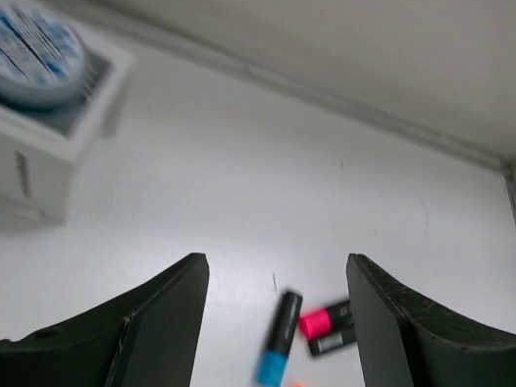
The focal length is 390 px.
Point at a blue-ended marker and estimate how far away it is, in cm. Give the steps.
Position in the image: (274, 359)
Edges: (266, 386), (293, 291)
Size in the image = sqrt((293 - 266)**2 + (386 - 291)**2) = 99 px
Real size ~ 10.3 cm
Distance = focal length * real size / size in the image = 390 * 10.3 / 99 = 40.6 cm
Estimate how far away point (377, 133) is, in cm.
61.9
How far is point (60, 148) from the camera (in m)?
0.247
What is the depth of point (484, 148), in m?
0.780
